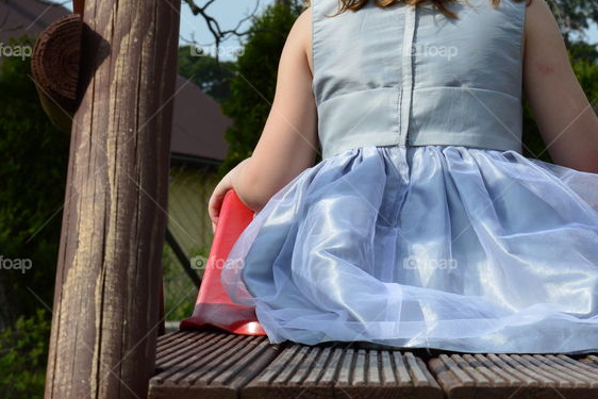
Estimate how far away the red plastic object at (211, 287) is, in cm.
176.8
